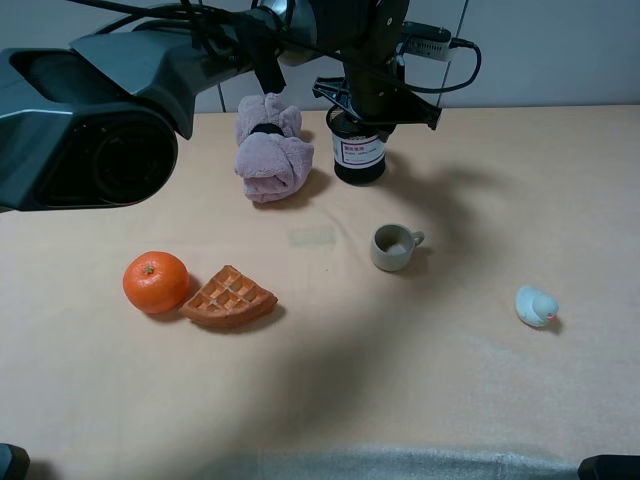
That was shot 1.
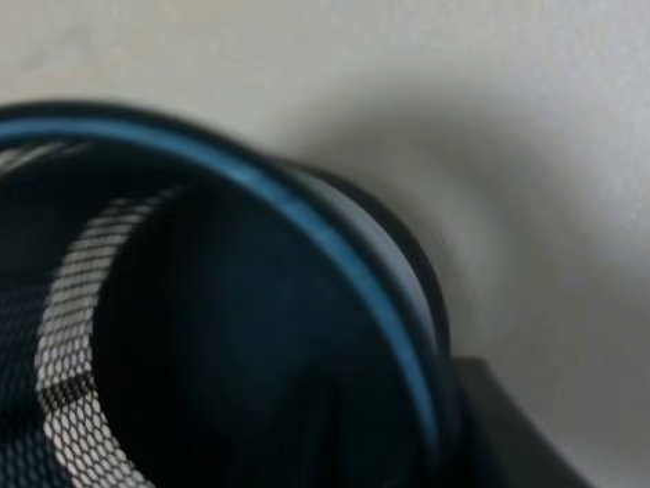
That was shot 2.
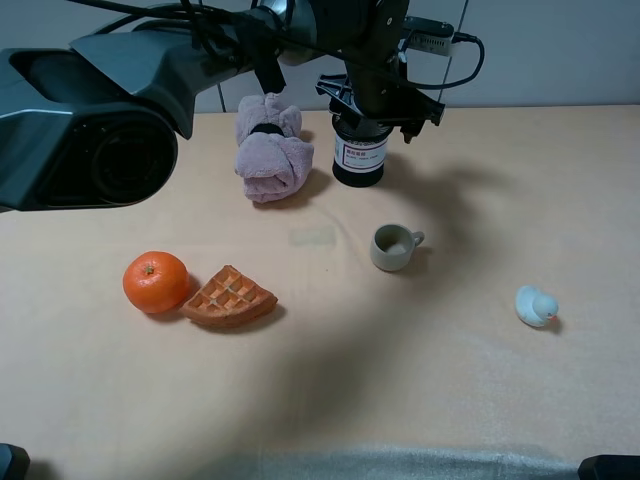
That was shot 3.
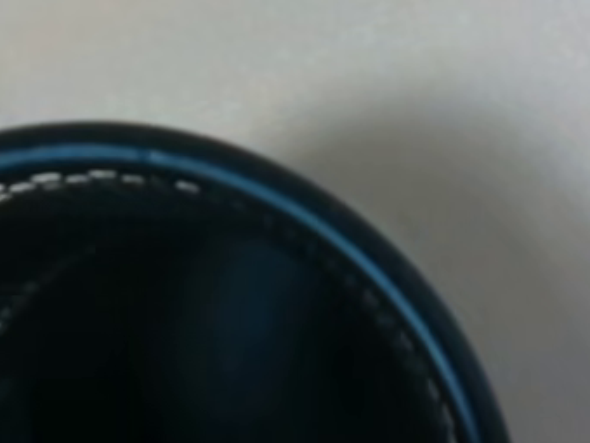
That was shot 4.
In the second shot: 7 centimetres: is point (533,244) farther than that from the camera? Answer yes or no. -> Yes.
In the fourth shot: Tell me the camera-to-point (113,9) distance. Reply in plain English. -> Roughly 19.4 centimetres.
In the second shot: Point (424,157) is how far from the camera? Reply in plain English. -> It's about 18.0 centimetres away.
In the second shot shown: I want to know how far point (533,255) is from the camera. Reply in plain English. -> About 17.7 centimetres from the camera.
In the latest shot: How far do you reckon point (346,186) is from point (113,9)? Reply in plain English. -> Best guess: 5.4 centimetres.
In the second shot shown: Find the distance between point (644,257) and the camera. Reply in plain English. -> I'd say 17.5 centimetres.
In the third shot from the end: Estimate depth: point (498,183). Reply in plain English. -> 17.8 centimetres from the camera.
